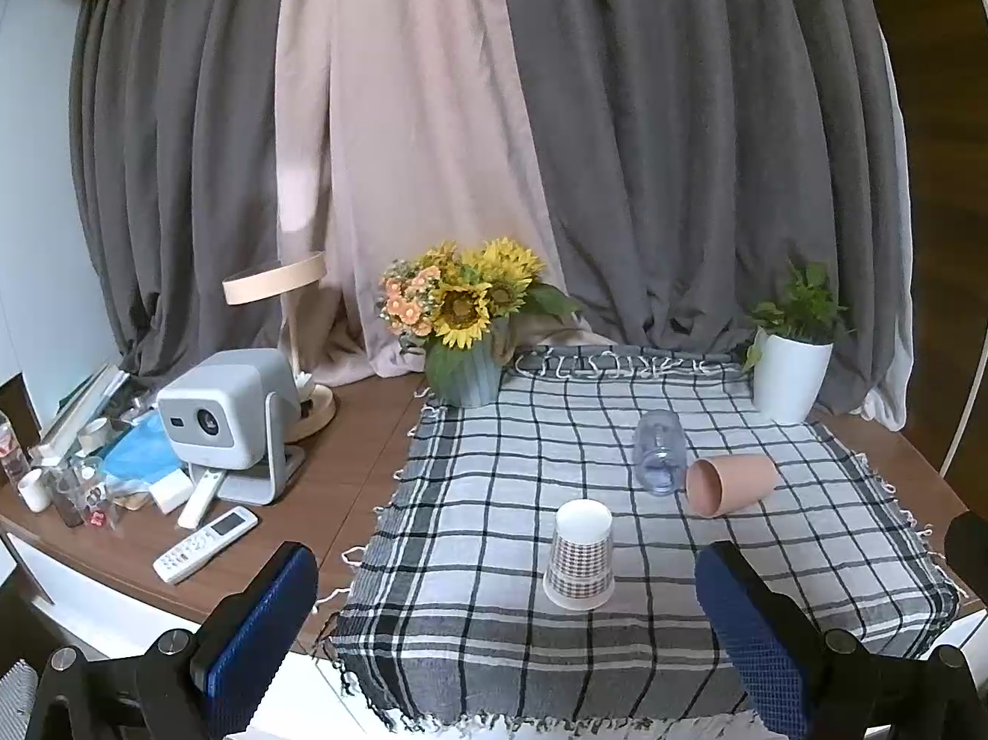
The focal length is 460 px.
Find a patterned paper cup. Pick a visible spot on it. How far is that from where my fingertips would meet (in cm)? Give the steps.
Where the fingertips would meet: pixel (505, 534), depth ~ 13.1 cm
Patterned paper cup: pixel (580, 566), depth ~ 39.5 cm
Ahead = object depth - fingertip depth = 39.5 - 13.1 = 26.4 cm
Right of the fingertips ~ 6.7 cm
Down from the fingertips ~ 10.1 cm
Straight-line distance = sqrt(ahead**2 + right**2 + down**2) = sqrt(26.4**2 + 6.7**2 + 10.1**2) = 29.0 cm
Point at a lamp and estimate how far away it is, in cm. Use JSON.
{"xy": [277, 281], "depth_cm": 59.6}
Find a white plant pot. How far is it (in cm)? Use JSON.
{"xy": [790, 379], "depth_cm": 64.8}
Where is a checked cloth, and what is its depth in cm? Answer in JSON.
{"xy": [482, 476], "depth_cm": 61.1}
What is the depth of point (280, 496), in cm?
58.9
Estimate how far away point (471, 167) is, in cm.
71.0
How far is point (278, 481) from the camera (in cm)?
56.4
